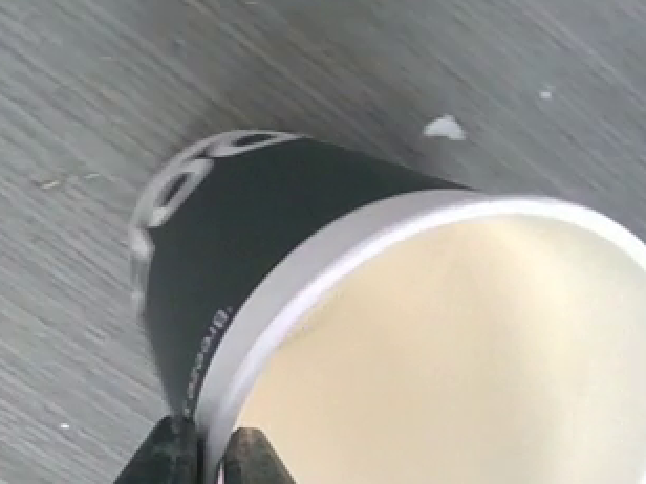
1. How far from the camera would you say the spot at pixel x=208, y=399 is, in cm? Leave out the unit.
13.1
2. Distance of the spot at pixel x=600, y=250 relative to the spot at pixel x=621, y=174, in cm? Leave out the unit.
12.2
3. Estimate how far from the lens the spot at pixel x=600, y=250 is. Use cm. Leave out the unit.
14.2
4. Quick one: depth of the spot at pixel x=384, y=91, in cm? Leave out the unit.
24.3
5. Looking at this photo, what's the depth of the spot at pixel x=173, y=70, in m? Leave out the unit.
0.235
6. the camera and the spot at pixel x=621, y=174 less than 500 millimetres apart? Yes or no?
yes
